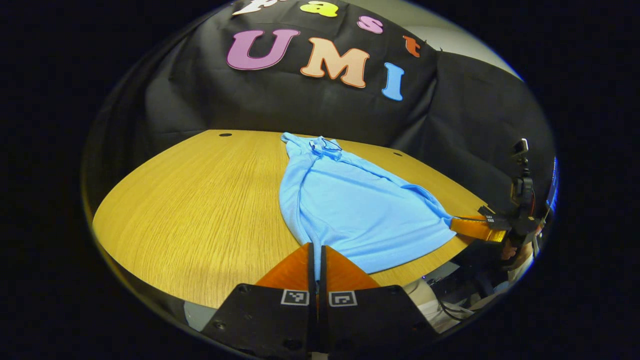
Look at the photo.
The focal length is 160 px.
Question: Locate the wooden table and estimate the distance from the camera (mm). Answer None if you can't see it.
Answer: (200, 200), 187 mm

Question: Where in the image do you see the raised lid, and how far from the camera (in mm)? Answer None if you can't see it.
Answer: None

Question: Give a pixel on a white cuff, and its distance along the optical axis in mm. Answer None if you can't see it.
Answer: None

Question: Locate a light blue shirt and estimate the distance from the camera (mm). Answer None if you can't see it.
Answer: (350, 210), 237 mm

Question: Give the depth of the point at (196, 151) relative to the camera. Reply in plain English.
Answer: Roughly 345 mm.

